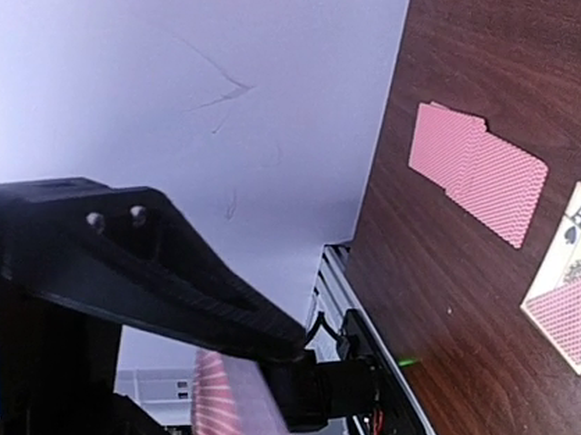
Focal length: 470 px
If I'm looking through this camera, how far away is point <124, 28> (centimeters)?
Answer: 45.2 centimeters
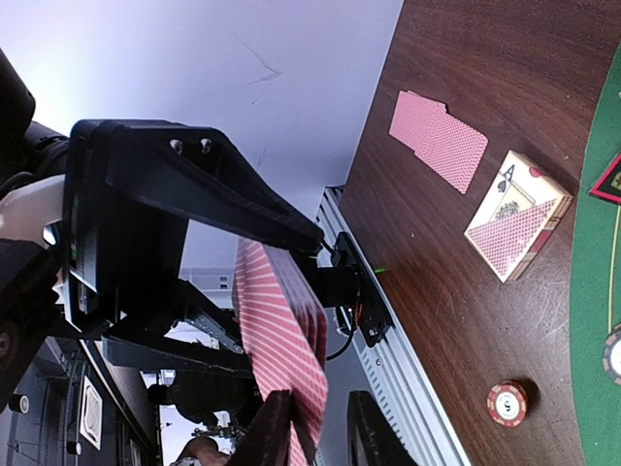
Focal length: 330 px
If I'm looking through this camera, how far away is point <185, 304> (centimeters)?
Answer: 16.7 centimeters
